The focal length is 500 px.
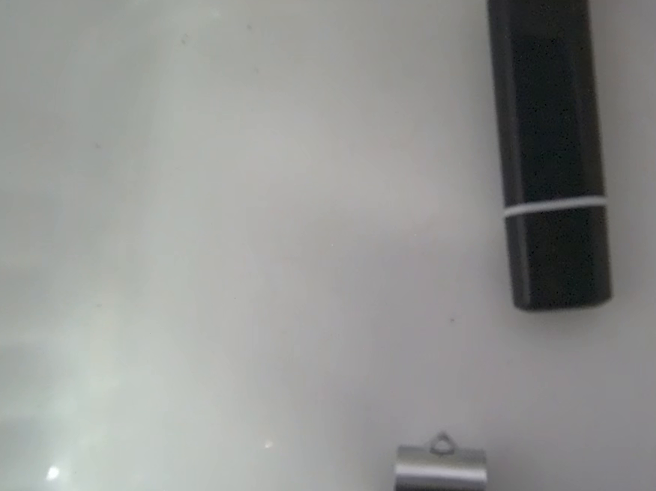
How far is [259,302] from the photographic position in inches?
4.46

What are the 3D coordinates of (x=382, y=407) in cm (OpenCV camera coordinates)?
(1.2, 3.3, 10.6)

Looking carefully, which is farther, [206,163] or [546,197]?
[206,163]

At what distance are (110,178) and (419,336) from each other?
0.243 feet

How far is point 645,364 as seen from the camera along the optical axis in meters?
0.088

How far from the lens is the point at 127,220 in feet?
0.397

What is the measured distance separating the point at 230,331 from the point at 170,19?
63mm

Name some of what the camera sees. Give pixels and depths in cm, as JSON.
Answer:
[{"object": "black usb flash drive", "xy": [439, 484], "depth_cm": 8.6}, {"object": "box floor", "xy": [271, 221], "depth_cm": 11.2}]

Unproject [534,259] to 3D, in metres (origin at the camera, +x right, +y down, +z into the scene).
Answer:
(0.039, 0.002, 0.089)

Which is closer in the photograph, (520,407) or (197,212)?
(520,407)

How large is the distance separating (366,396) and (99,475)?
6.6cm

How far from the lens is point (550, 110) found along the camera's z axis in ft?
0.288

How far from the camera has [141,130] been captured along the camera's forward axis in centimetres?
11.9

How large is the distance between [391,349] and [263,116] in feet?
0.177

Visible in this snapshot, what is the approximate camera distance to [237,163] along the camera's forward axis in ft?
0.376

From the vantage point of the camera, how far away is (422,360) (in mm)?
103

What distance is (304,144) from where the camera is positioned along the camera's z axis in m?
0.110
